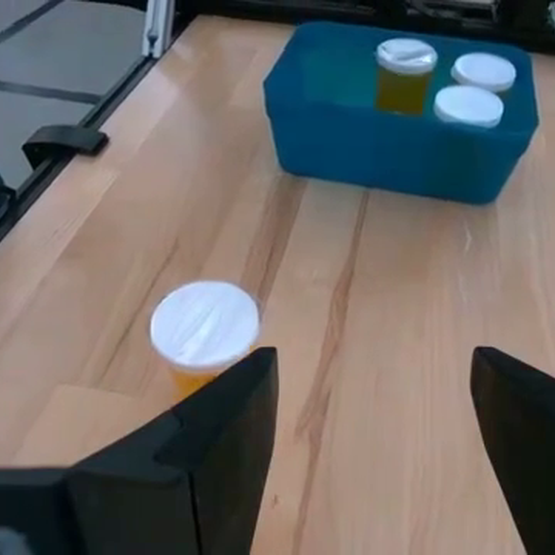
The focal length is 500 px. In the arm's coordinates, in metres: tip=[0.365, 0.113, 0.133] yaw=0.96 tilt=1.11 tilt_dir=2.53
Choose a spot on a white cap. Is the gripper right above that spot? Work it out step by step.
White cap: pixel (205, 316)
Where the gripper would land: (346, 549)
Offset right in the image ≈ -0.060 m
Offset up in the image ≈ 0.072 m
Image right, in the arm's axes = (cos(yaw), sin(yaw)) = (cos(0.96), sin(0.96)) = (0.574, 0.819)
Image up, in the arm's axes = (-sin(yaw), cos(yaw)) = (-0.819, 0.574)
Move = offset right · image right + offset up · image up = -0.060 · (0.574, 0.819) + 0.072 · (-0.819, 0.574) = (-0.093, -0.008) m
Target = tip + move = (0.365, 0.113) + (-0.093, -0.008) = (0.272, 0.105) m
Distance to move = √((-0.093)² + (-0.008)²) = 0.093 m
Lined up (within 0.02 m)? 0.093 ≥ 0.02, so no
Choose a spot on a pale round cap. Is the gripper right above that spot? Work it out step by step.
Pale round cap: pixel (407, 56)
Where the gripper would land: (346, 549)
Offset right in the image ≈ 0.049 m
Offset up in the image ≈ 0.313 m
Image right, in the arm's axes = (cos(yaw), sin(yaw)) = (cos(0.96), sin(0.96)) = (0.574, 0.819)
Image up, in the arm's axes = (-sin(yaw), cos(yaw)) = (-0.819, 0.574)
Move = offset right · image right + offset up · image up = 0.049 · (0.574, 0.819) + 0.313 · (-0.819, 0.574) = (-0.228, 0.220) m
Target = tip + move = (0.365, 0.113) + (-0.228, 0.220) = (0.137, 0.333) m
Distance to move = √((-0.228)² + 0.220²) = 0.317 m
Lined up (within 0.02 m)? 0.317 ≥ 0.02, so no
